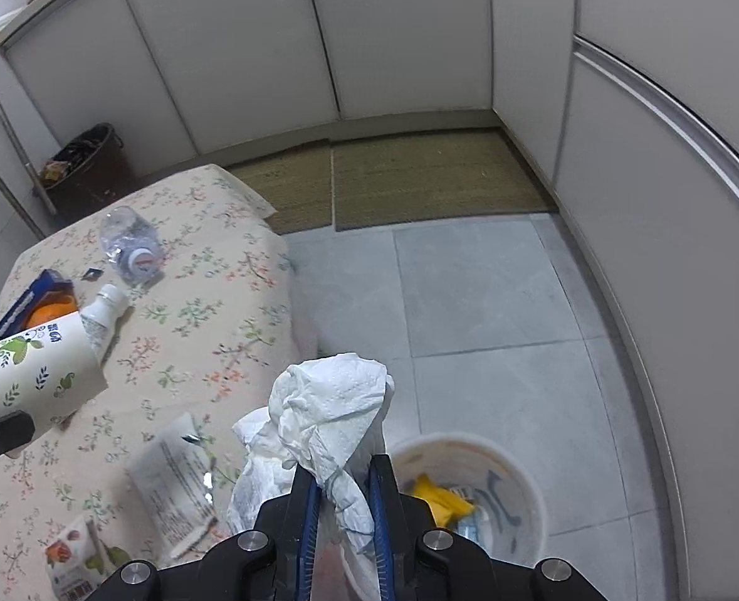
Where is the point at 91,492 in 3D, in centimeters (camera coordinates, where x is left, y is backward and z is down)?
(24.8, -24.6, 16.0)

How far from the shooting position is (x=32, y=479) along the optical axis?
25.6cm

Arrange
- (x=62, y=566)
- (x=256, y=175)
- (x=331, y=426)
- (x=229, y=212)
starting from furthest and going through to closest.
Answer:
(x=256, y=175)
(x=229, y=212)
(x=62, y=566)
(x=331, y=426)

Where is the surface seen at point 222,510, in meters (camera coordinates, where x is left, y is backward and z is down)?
(0.105, -0.231, 0.147)

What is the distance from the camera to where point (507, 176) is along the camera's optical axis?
0.843 m

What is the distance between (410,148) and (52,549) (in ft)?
3.406

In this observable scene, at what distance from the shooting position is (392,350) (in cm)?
59.6

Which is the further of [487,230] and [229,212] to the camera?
[487,230]

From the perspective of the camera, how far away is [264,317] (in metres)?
0.343

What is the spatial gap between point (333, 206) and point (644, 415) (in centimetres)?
72.1

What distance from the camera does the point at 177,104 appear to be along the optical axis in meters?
0.810

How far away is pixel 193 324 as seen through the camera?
0.344m

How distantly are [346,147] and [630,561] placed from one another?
1.076 metres

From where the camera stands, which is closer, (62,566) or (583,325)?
(62,566)

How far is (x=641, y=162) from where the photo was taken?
0.379m

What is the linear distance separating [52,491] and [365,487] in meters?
0.361

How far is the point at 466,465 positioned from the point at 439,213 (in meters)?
0.540

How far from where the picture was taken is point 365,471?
0.101 m

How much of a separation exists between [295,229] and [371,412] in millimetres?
740

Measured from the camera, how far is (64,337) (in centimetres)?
15.7

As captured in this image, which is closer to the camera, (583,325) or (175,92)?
(583,325)

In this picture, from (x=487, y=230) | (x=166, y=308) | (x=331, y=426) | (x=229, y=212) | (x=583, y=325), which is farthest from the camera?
(x=487, y=230)

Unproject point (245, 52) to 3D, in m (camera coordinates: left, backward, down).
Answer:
(0.271, -0.741, -0.599)
